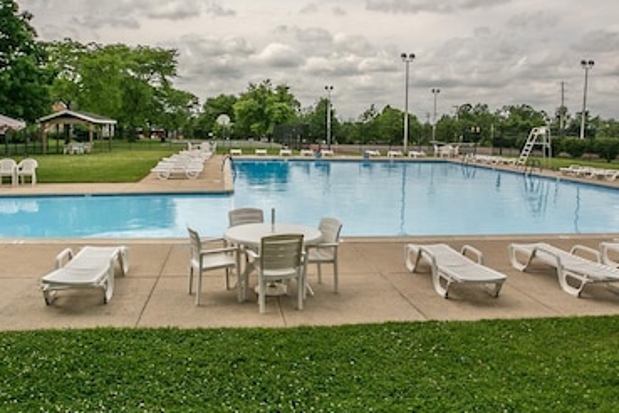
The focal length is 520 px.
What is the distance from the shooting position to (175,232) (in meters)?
11.4

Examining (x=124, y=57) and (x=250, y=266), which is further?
(x=124, y=57)

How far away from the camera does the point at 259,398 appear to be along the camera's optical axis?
368cm

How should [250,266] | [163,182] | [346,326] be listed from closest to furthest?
1. [346,326]
2. [250,266]
3. [163,182]

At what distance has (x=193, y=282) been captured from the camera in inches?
252

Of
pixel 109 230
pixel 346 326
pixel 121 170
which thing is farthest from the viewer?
pixel 121 170

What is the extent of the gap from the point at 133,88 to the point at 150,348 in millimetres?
45996

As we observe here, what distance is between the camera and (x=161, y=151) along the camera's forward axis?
37.3 meters

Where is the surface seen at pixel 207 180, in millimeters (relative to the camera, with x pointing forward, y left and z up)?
(18982, 3773, 969)

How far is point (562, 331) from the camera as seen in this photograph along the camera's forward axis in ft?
16.7

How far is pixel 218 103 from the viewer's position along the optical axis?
76722mm

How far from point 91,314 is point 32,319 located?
21.3 inches

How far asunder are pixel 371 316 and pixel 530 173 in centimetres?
2312

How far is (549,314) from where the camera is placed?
5.63 metres

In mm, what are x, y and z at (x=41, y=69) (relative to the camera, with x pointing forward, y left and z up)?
(28344, 15083, 7678)

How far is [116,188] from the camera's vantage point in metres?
15.9

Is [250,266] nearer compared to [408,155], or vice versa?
[250,266]

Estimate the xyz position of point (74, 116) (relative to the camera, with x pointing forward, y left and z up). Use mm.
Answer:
(34159, 15792, 6037)

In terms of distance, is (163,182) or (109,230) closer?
(109,230)

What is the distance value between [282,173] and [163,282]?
781 inches

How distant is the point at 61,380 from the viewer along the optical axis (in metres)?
3.82

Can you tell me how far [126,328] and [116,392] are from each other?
128 centimetres

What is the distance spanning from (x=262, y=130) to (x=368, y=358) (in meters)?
58.8
